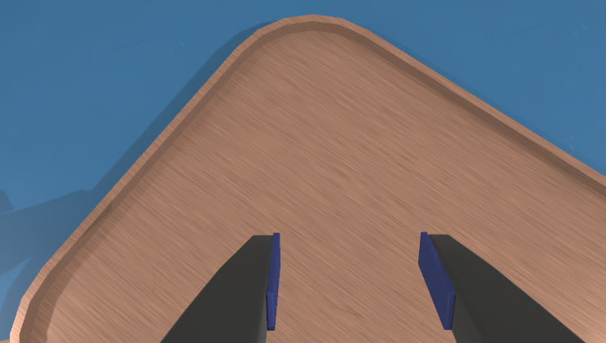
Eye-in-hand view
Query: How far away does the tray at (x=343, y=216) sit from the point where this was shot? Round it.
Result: 24 cm
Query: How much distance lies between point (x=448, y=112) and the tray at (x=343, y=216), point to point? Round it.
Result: 8 cm
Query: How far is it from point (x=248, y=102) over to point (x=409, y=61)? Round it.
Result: 9 cm
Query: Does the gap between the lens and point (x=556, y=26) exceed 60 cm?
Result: no
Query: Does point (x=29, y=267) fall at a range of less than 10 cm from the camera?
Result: no
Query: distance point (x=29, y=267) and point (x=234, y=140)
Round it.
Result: 11 cm
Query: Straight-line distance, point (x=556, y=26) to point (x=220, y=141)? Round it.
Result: 19 cm
